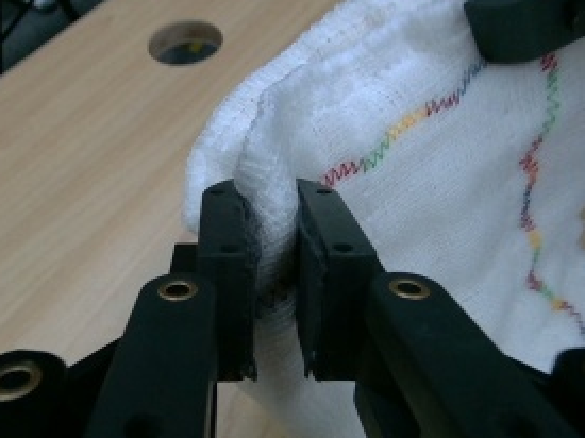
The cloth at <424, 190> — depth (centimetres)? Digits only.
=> 11.7
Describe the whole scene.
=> A black gripper is pinching a fold of white cloth with multicolored zigzag stitching. The cloth lies over a light wood-grain tabletop with a round hole in it. Another dark object rests over the cloth at the upper right.
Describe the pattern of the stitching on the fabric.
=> Multicolored zigzag lines
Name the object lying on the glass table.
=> The table isn't glass; it has a light wood-grain surface, and a white cloth is lying on it.
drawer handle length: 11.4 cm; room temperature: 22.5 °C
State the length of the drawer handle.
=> The drawer handle is 11.4 cm long.
